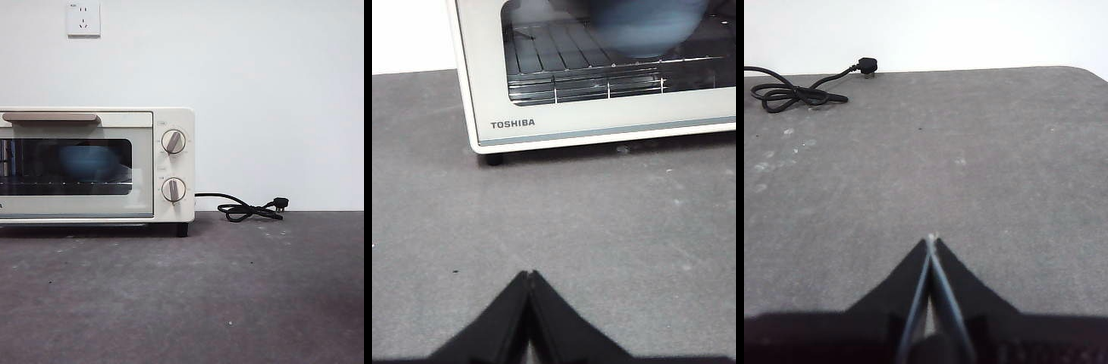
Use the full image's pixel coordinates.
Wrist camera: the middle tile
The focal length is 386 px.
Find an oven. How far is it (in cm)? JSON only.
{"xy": [624, 69], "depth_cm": 34.8}
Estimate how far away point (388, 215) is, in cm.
35.1
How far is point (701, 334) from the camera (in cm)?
23.3
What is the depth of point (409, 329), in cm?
25.0
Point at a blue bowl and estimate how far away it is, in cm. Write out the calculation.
Position in the image: (645, 25)
Edges: (597, 29), (695, 29)
Size in pixels = 695 - 597 = 98 px
Real size ≈ 8.4 cm
Depth = focal length · real size / size in pixels = 386 · 8.4 / 98 = 33.1 cm
